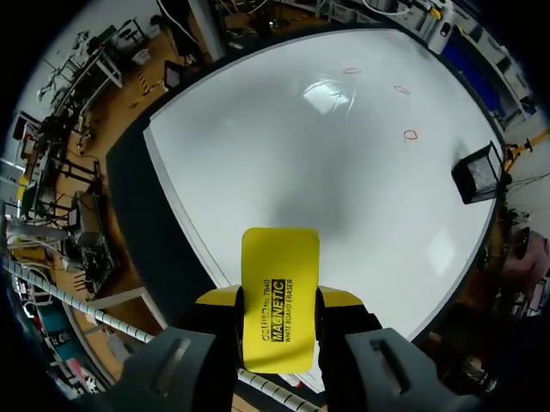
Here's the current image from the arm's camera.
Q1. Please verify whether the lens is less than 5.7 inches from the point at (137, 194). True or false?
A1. False.

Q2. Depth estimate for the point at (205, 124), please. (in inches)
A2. 9.4 inches.

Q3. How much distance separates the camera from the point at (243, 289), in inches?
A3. 3.7 inches.

